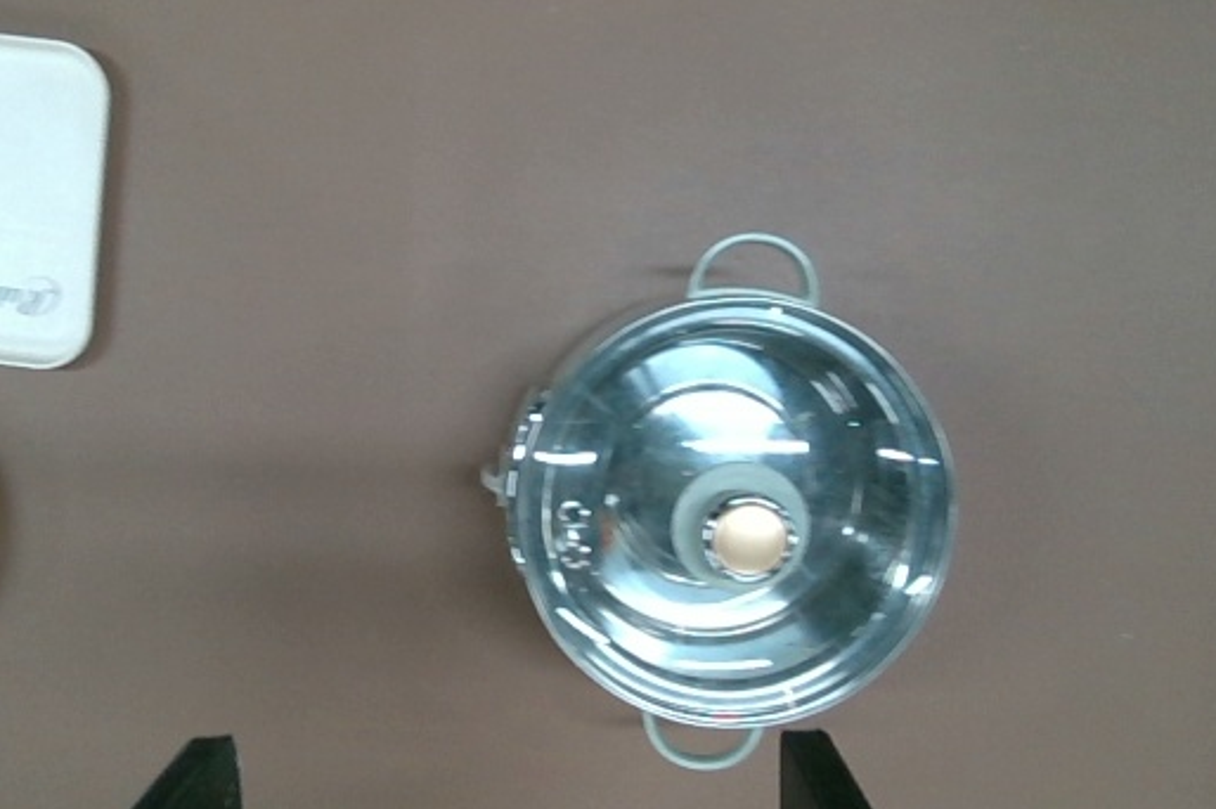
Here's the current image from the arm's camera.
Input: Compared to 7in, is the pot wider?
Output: yep
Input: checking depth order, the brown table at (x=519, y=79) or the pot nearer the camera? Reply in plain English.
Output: The closer one is the pot.
